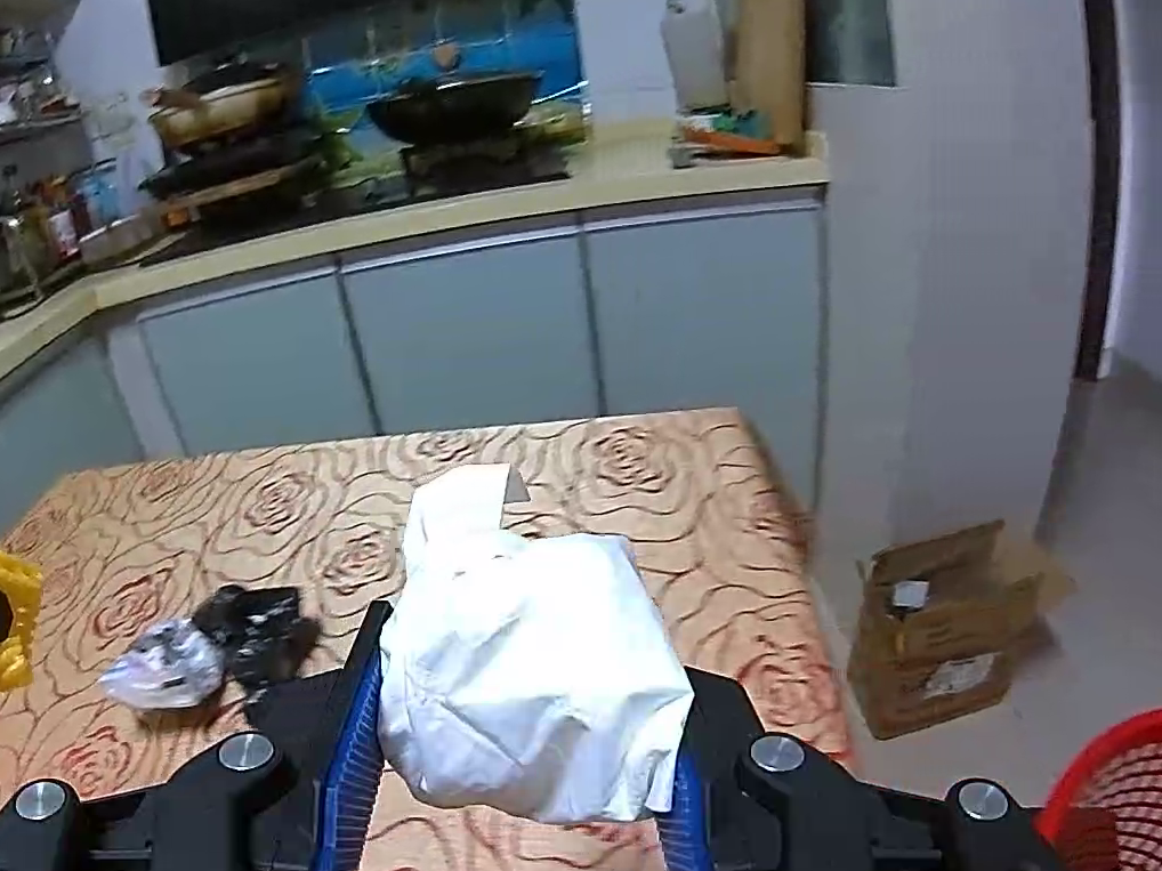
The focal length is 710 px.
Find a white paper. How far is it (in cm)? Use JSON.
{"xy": [533, 692], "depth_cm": 9.4}
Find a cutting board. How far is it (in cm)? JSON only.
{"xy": [768, 33], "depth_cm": 91.1}
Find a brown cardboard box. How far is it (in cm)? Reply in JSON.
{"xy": [927, 667], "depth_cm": 85.1}
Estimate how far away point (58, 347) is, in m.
0.902
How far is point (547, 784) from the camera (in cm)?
9.4
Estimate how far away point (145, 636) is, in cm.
34.2
